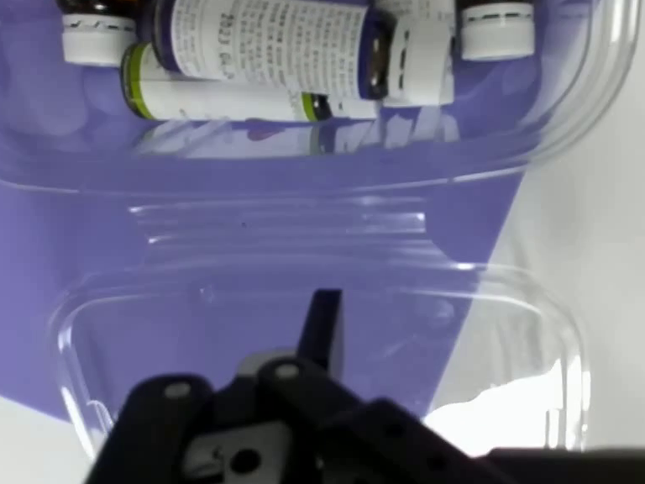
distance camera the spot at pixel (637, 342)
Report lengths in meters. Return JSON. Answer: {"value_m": 0.205}
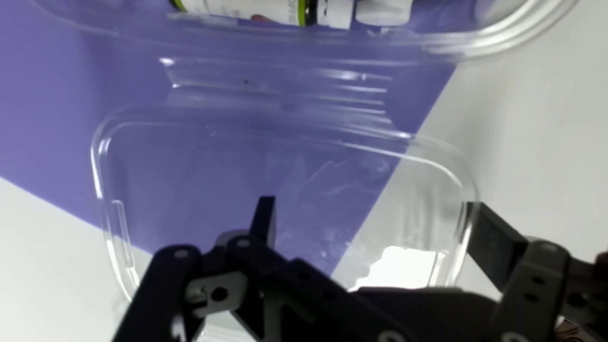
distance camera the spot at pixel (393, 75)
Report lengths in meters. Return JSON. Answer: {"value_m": 0.165}
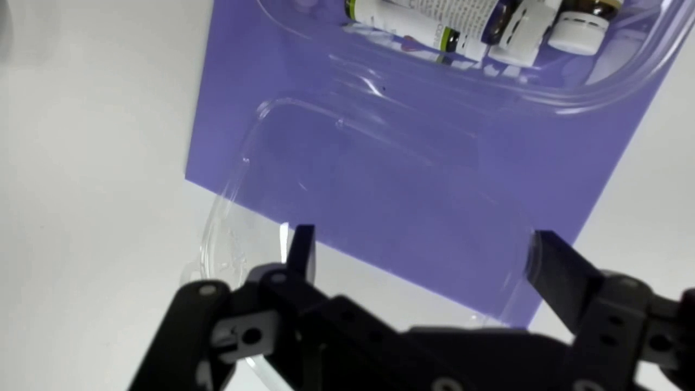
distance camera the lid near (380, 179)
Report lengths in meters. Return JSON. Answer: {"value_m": 0.256}
